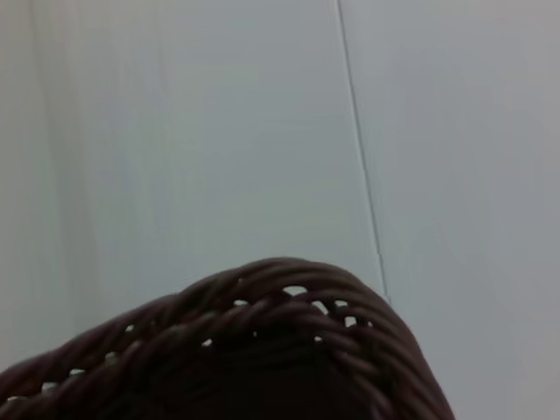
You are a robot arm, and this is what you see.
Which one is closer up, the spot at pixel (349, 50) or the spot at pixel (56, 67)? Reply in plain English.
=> That would be the spot at pixel (349, 50).
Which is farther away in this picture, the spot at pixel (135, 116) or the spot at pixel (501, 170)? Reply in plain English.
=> The spot at pixel (135, 116) is deeper.
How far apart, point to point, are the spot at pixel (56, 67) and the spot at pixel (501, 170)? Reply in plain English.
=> About 48.6 cm, straight-line.
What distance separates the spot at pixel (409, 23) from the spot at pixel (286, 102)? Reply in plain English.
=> 12.5 cm or so.
